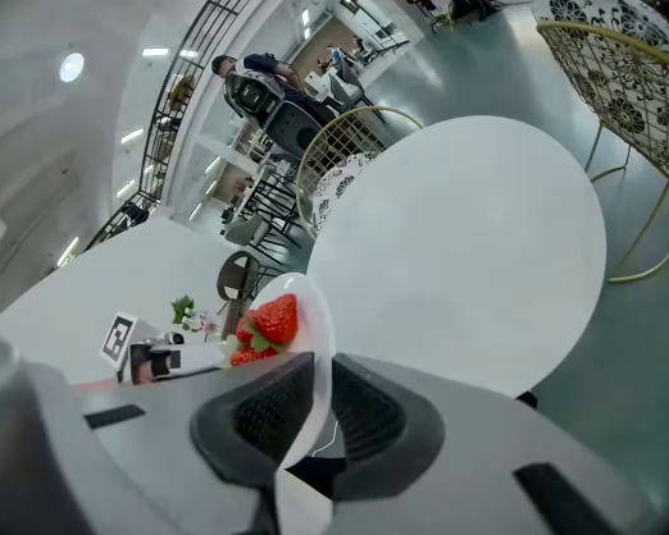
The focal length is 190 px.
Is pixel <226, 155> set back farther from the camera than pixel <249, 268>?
Yes.
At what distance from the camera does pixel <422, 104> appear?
1.59 m.
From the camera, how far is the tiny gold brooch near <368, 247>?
Can't see any tiny gold brooch.
